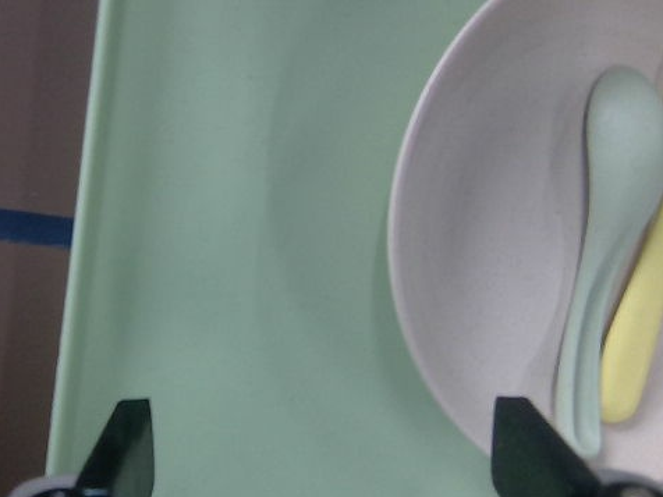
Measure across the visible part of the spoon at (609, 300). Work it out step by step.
Physical size ≈ 14.2 cm
Edge pixels: (591, 455), (636, 71)
Size in pixels = sqrt((636 - 591)^2 + (455 - 71)^2) = 387 px
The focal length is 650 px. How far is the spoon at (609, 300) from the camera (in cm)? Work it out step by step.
Depth = focal length * physical size / size in pixels = 650 * 14.2 / 387 = 23.9 cm
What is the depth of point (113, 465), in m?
0.118
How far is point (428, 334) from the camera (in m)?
0.217
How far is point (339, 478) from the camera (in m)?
0.234
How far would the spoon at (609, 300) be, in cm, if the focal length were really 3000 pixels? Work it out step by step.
Depth = focal length * physical size / size in pixels = 3000 * 14.2 / 387 = 110.1 cm
